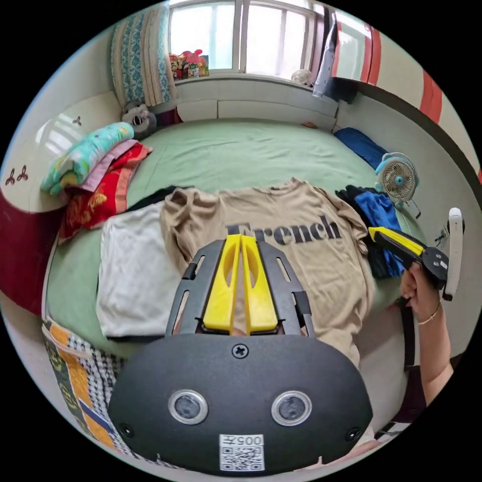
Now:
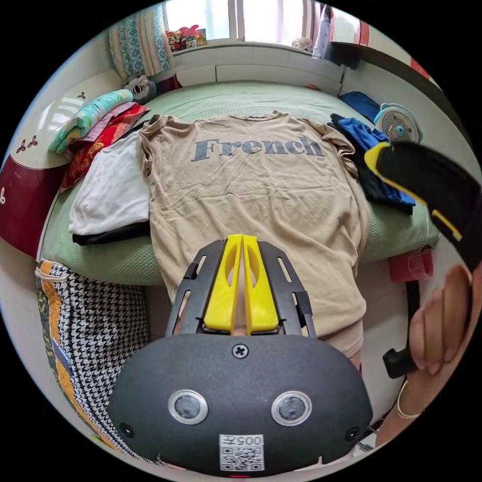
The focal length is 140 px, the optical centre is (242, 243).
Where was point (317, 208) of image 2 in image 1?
[339, 299]
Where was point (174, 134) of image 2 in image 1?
[202, 216]
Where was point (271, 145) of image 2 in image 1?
[298, 232]
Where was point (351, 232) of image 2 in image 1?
[360, 309]
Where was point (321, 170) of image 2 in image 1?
[340, 257]
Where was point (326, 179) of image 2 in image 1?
[344, 267]
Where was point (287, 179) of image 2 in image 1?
[316, 274]
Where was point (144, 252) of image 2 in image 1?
hidden
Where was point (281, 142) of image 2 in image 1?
[306, 226]
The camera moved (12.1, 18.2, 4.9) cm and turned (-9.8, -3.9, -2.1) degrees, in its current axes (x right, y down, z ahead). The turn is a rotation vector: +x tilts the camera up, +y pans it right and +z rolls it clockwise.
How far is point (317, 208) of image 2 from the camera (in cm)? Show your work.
Match in image 1: (339, 299)
Lens distortion: too large to triangulate
Depth by eye ≈ 26.8 cm
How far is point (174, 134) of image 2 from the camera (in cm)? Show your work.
Match in image 1: (202, 216)
Lens distortion: too large to triangulate
Depth by eye ≈ 31.3 cm
